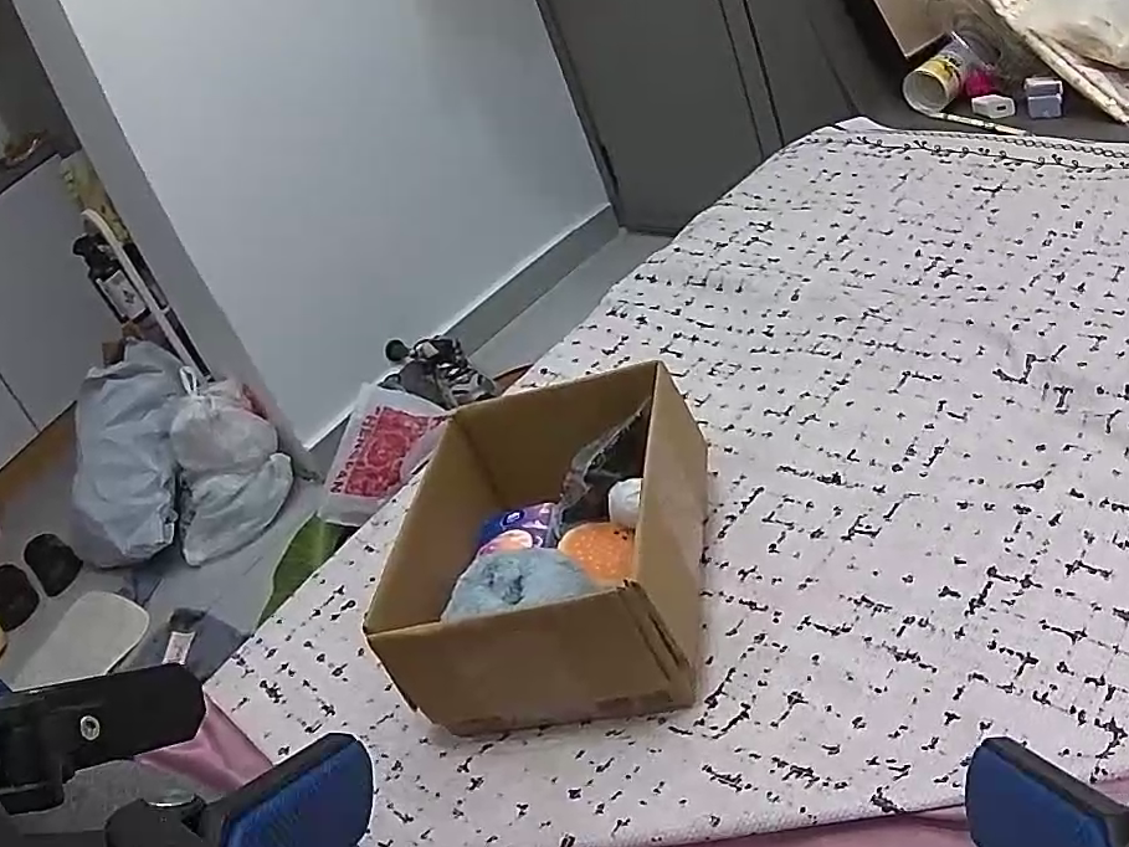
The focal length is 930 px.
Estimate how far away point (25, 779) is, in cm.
13.2
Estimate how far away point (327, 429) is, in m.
1.63
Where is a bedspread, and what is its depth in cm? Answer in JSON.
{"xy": [1070, 436], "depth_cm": 51.8}
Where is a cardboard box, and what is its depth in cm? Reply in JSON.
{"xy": [621, 650], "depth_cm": 44.2}
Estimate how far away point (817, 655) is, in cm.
46.8
